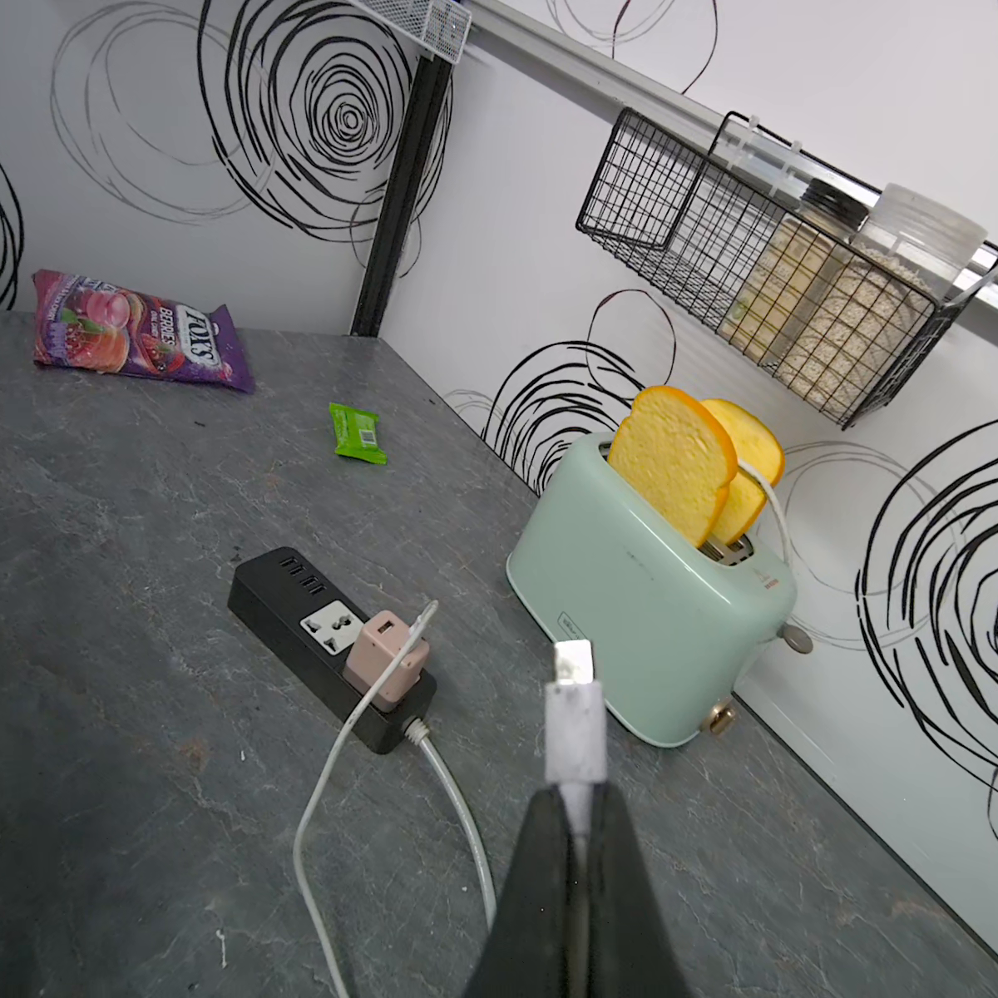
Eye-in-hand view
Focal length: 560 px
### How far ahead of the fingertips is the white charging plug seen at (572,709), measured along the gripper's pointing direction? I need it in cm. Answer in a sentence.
Measured along the approach axis, the fingertips are short of the white charging plug seen at (572,709) by 0.6 cm.

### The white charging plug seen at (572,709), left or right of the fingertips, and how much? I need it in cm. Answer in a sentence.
With respect to the gripper tips, the lateral displacement of the white charging plug seen at (572,709) is 0.1 cm to the left.

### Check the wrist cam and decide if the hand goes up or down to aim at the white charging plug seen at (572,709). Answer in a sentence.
To be aimed dead at the white charging plug seen at (572,709), I should move in my camera view up.

